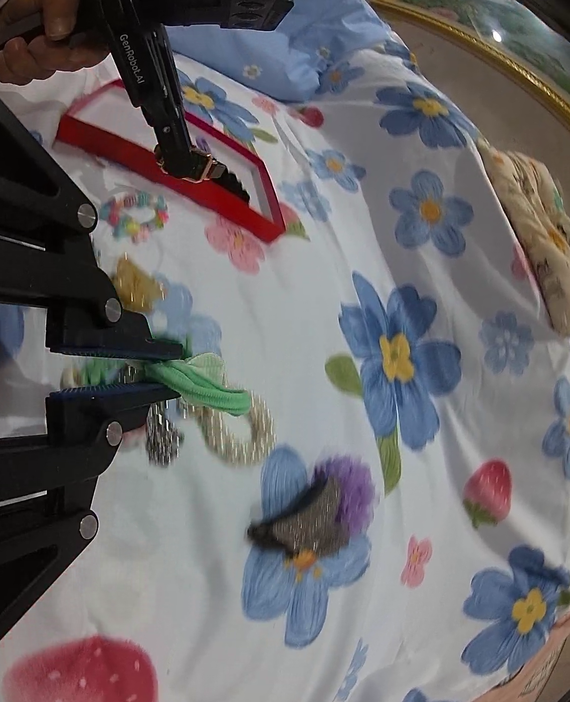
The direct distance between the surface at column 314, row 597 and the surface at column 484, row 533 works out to 33 centimetres.
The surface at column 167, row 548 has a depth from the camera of 13 centimetres.
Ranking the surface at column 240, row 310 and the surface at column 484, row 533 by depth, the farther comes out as the surface at column 484, row 533.
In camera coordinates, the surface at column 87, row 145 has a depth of 18 centimetres.
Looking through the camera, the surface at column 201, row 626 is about 12 centimetres away.
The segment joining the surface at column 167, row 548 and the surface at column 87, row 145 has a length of 31 centimetres.
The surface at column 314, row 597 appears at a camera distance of 19 centimetres.
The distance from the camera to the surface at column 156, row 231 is 22 centimetres.
